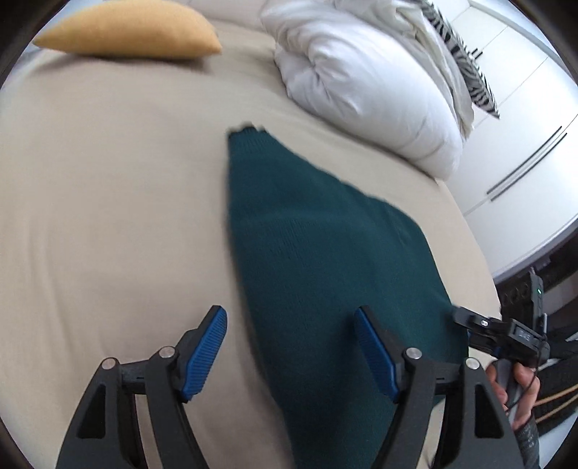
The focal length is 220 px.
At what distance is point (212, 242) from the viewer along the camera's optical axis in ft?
0.456

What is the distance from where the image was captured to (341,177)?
27.1 cm

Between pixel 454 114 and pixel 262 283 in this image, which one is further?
pixel 454 114

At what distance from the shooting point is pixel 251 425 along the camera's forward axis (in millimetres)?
92

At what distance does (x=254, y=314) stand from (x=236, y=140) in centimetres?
16.3

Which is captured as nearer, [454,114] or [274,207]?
[274,207]

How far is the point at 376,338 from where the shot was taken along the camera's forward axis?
3.51 inches

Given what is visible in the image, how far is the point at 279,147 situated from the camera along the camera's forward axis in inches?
8.02

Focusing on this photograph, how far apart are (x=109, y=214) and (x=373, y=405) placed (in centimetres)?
21.5

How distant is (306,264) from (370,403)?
106 mm

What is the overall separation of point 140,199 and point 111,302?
0.072m

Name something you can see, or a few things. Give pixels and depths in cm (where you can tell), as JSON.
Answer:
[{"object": "white duvet", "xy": [369, 87], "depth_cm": 26.4}, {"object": "mustard-yellow cushion", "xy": [134, 33]}, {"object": "beige sheet", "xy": [108, 216], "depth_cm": 10.5}]

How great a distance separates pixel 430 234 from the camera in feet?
1.161

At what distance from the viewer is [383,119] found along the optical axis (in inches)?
12.52

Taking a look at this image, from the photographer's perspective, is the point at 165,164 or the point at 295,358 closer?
the point at 295,358

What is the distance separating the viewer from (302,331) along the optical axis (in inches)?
4.85

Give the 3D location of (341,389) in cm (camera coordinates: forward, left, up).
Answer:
(11.1, -3.1, -8.7)

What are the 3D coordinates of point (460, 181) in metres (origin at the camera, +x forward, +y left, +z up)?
(1.202, -1.245, 0.486)
